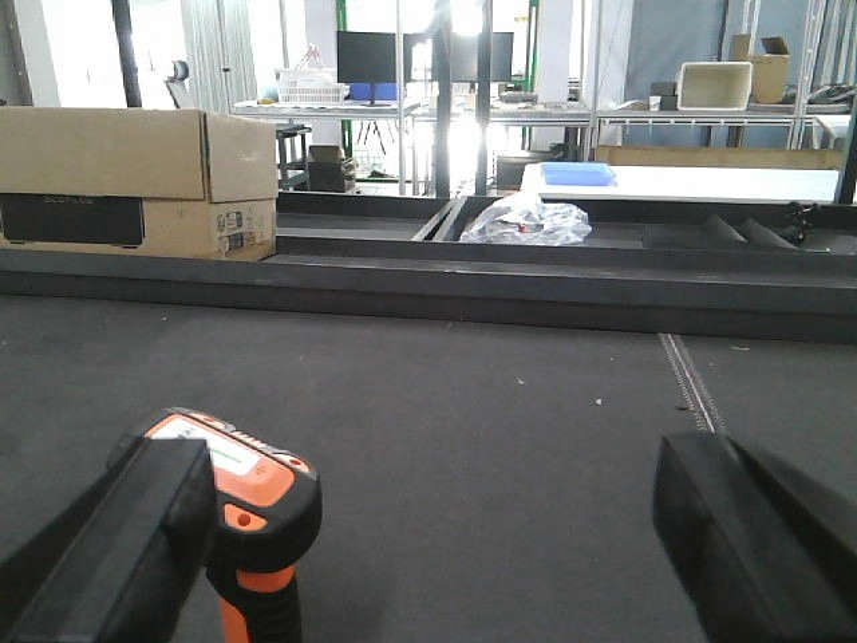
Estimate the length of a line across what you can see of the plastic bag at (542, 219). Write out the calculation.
Real size ≈ 27.4 cm
Edge pixels: (476, 217), (586, 221)
Size in pixels = √((586 - 476)² + (221 - 217)²) = 110 px
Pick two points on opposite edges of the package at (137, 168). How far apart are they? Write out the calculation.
Real size ≈ 22.0 cm
Edge pixels: (136, 254), (139, 110)
Size in pixels = √((139 - 136)² + (254 - 110)²) = 144 px
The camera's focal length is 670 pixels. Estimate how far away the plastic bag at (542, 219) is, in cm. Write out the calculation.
Depth = focal length · real size / size in pixels = 670 · 27.4 / 110 = 166.9 cm
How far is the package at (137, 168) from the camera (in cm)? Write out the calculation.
Depth = focal length · real size / size in pixels = 670 · 22.0 / 144 = 102.4 cm
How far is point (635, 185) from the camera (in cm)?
215.3
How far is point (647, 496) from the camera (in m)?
0.593
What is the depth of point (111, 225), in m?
1.049
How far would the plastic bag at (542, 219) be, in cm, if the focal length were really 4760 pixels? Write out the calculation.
Depth = focal length · real size / size in pixels = 4760 · 27.4 / 110 = 1185.7 cm
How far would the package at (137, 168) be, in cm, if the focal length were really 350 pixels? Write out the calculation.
Depth = focal length · real size / size in pixels = 350 · 22.0 / 144 = 53.5 cm
